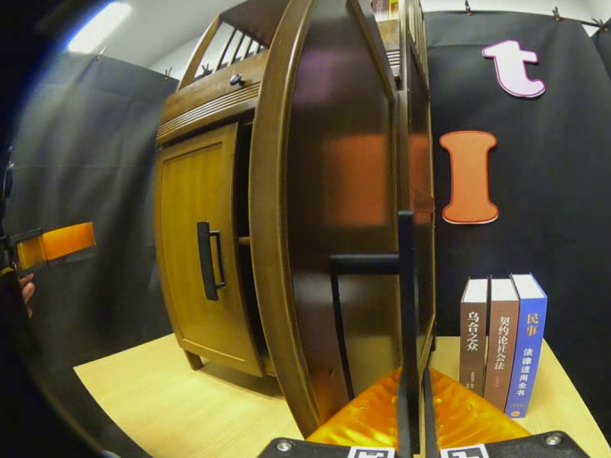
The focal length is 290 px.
What's the depth of the point at (301, 325) in this frame?
A) 20.3 centimeters B) 10.6 centimeters
B
What's the depth of the point at (254, 409) in this frame?
A) 22.1 centimeters B) 48.1 centimeters
B
What's the depth of the point at (310, 335) in this frame?
A) 5.3 centimeters B) 7.7 centimeters C) 16.3 centimeters D) 11.2 centimeters
D
What's the depth of the point at (284, 110) in this frame?
A) 9.9 centimeters B) 5.4 centimeters
A
